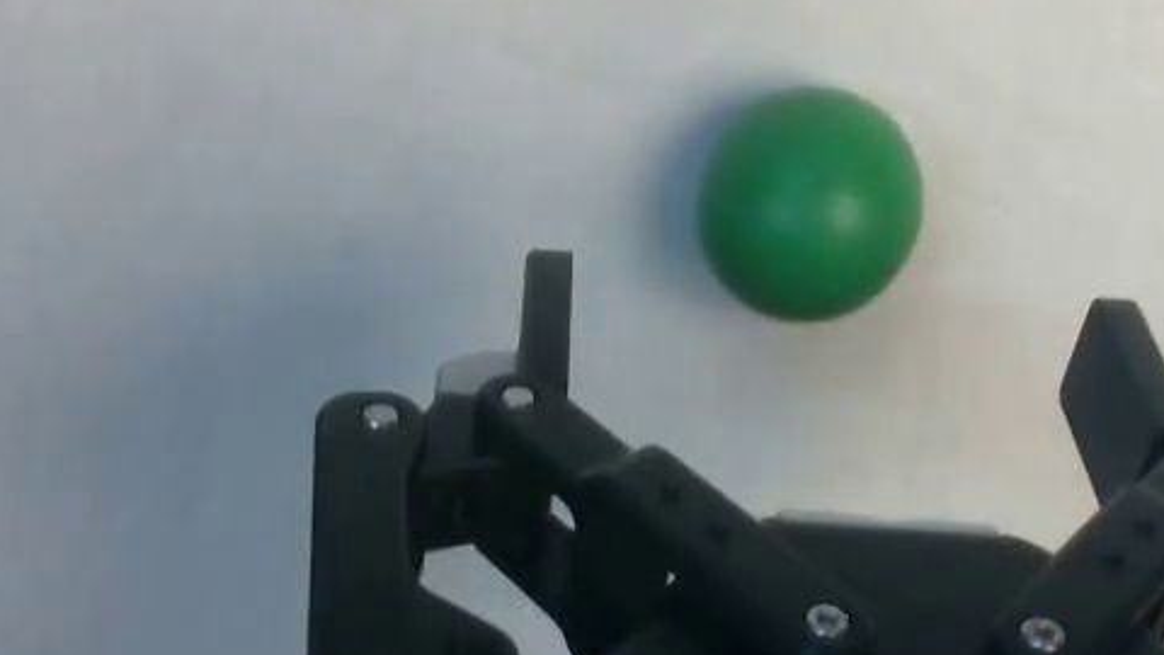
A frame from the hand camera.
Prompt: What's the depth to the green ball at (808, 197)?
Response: It's roughly 26.6 centimeters from the lens.

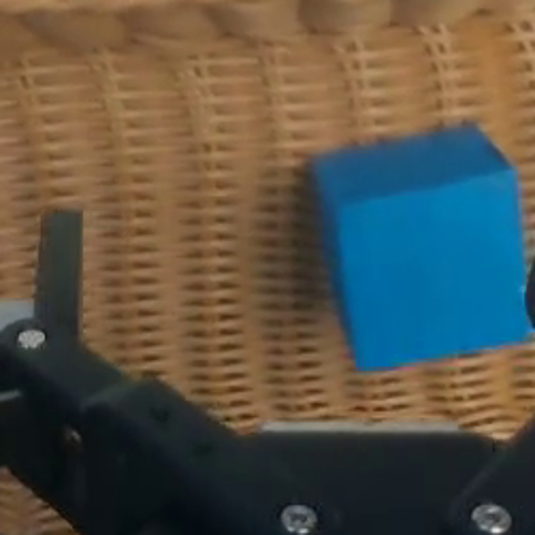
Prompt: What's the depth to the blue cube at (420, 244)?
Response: It's roughly 35.2 centimeters from the lens.

